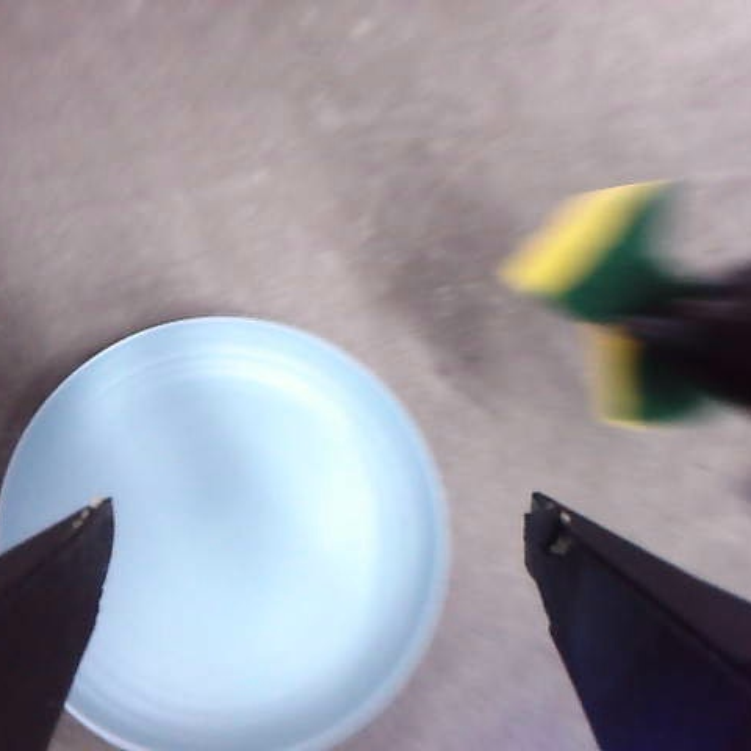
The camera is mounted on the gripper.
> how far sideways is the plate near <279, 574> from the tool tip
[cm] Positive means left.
1.9
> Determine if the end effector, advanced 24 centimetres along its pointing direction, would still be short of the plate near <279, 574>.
No.
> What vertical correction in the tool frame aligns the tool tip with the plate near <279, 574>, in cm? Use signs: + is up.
-13.2
